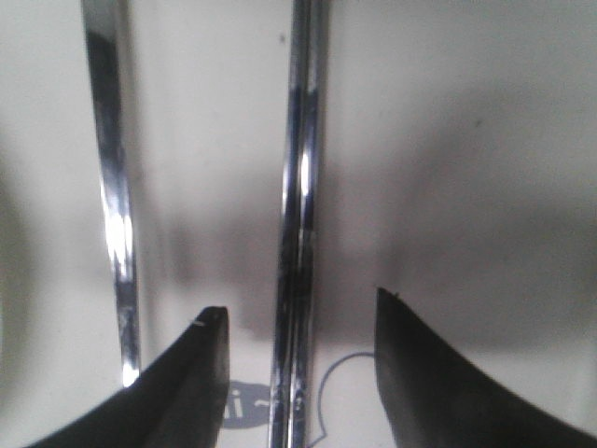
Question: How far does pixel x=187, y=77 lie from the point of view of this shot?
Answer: The depth of pixel x=187, y=77 is 12.0 cm.

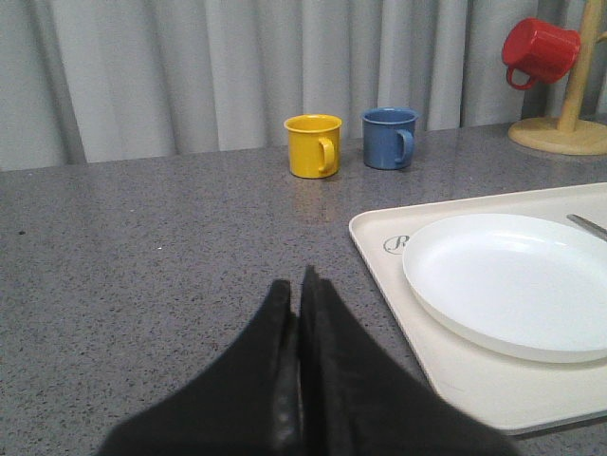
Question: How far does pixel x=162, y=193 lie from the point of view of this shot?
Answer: The depth of pixel x=162, y=193 is 59.3 cm.

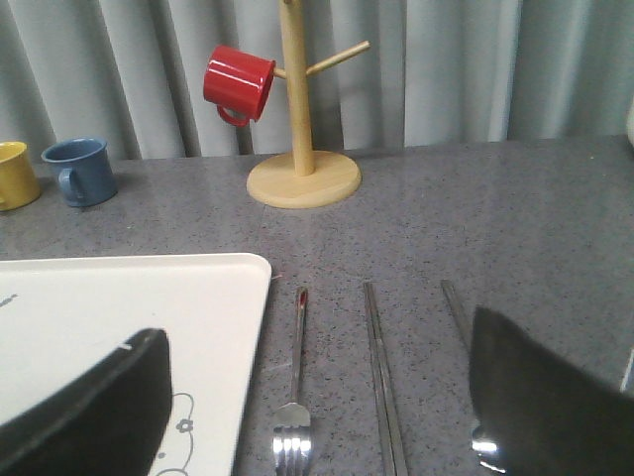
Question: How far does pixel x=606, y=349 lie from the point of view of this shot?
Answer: The depth of pixel x=606, y=349 is 36.6 cm.

